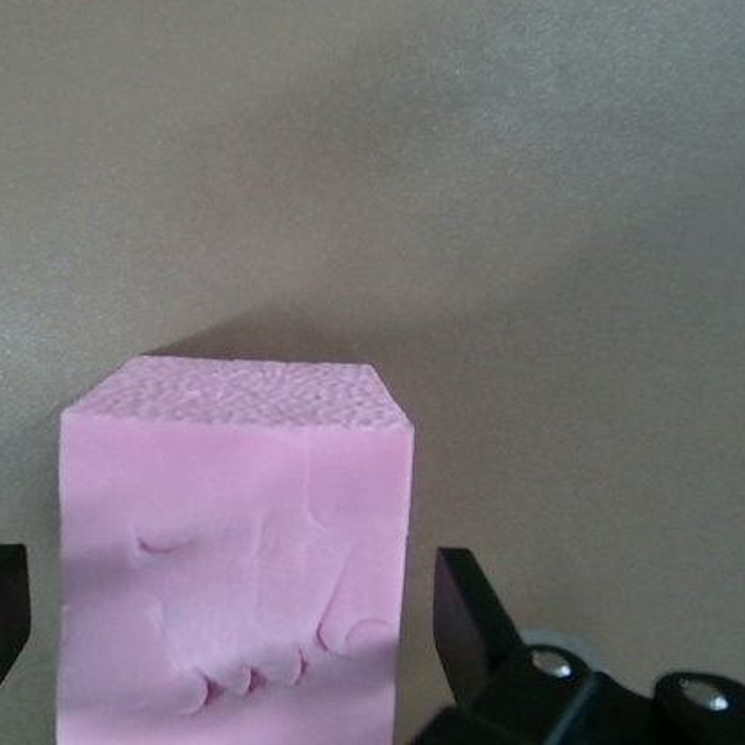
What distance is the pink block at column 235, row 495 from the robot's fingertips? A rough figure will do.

6 cm

